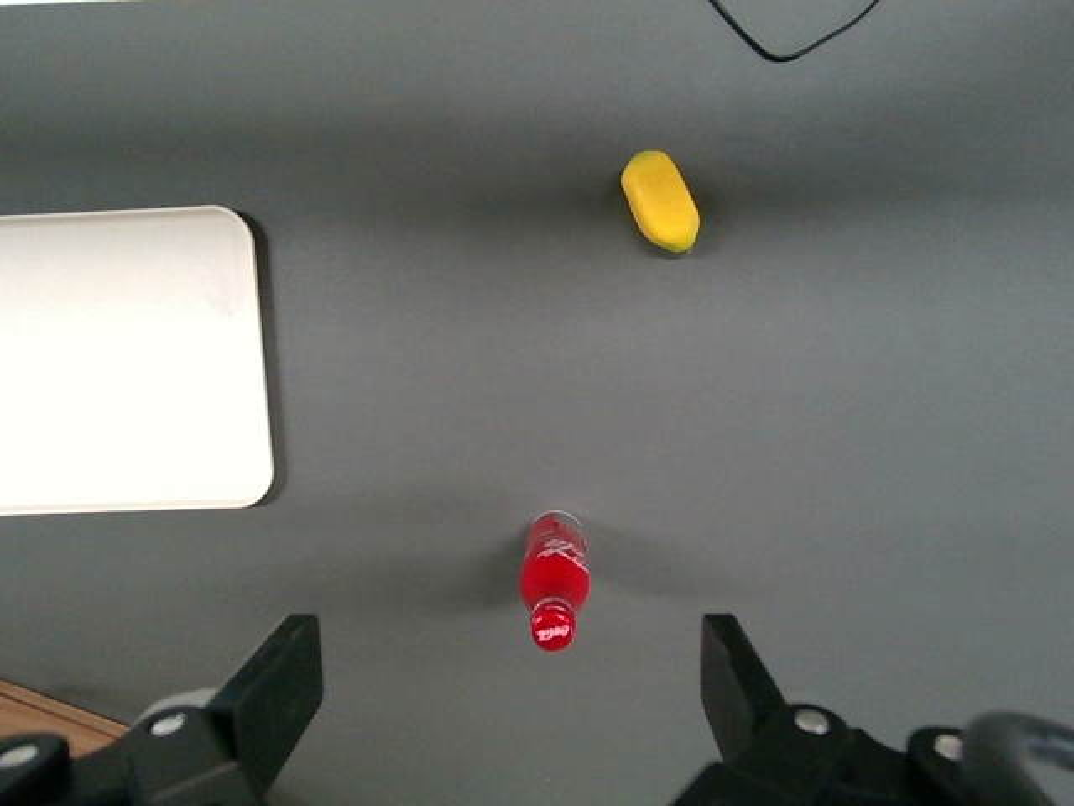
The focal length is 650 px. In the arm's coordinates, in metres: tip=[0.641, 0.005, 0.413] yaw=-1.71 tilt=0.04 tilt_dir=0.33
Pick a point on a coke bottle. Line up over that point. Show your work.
Coke bottle: pixel (556, 580)
Spot straight below the gripper: (546, 420)
Error right in the image ~ 0.007 m
Error up in the image ~ -0.095 m
Image right, in the arm's axes = (cos(yaw), sin(yaw)) = (cos(-1.71), sin(-1.71)) = (-0.139, -0.990)
Image up, in the arm's axes = (-sin(yaw), cos(yaw)) = (0.990, -0.139)
Move = error right * image right + error up * image up = 0.007 * (-0.139, -0.990) + (-0.095) * (0.990, -0.139) = (-0.095, 0.006) m
Goal = tip + move = (0.641, 0.005) + (-0.095, 0.006) = (0.546, 0.011) m
Length of the move = sqrt((-0.095)**2 + 0.006**2) = 0.095 m
Already lined up (within 0.02 m)? 0.095 >= 0.02, so no
